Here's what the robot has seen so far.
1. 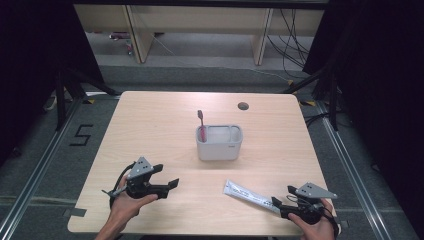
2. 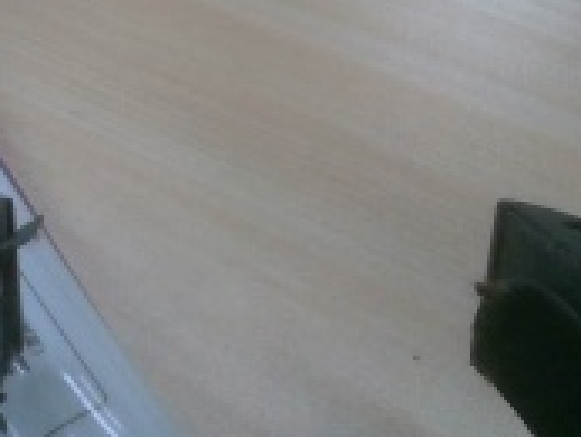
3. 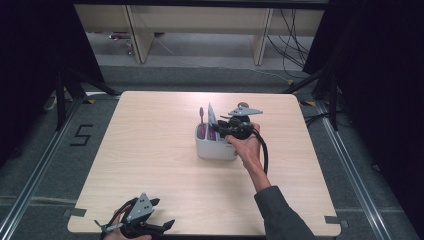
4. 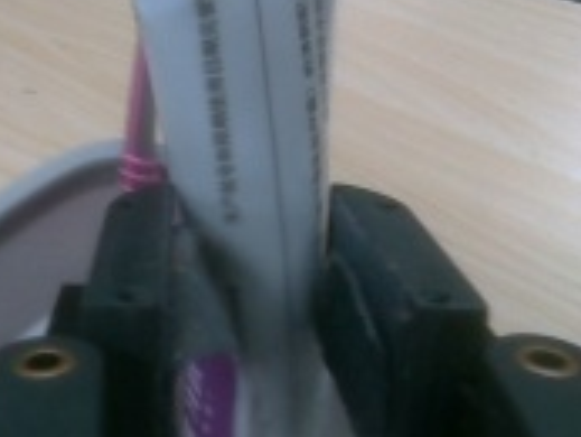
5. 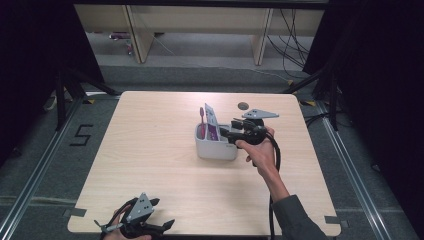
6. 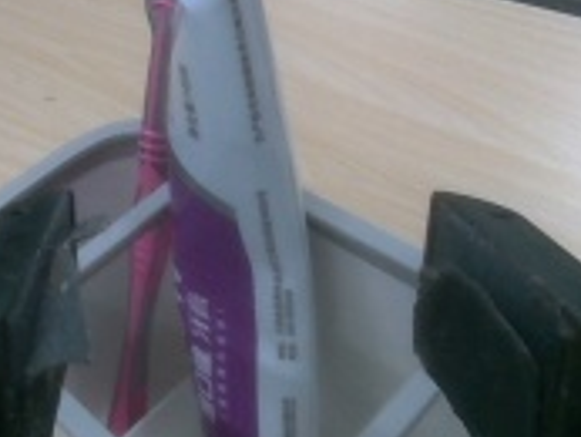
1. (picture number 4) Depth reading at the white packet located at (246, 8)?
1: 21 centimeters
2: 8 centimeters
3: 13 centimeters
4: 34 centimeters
2
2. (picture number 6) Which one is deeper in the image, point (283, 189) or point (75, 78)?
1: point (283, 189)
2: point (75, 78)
2
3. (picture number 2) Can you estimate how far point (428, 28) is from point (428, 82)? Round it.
2 centimeters
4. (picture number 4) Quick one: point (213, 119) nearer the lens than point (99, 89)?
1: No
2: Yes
2
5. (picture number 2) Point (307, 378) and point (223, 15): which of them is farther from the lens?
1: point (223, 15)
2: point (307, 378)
1
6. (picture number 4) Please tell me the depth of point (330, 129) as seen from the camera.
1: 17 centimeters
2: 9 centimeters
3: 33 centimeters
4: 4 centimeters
3
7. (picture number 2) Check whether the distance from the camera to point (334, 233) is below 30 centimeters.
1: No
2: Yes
2
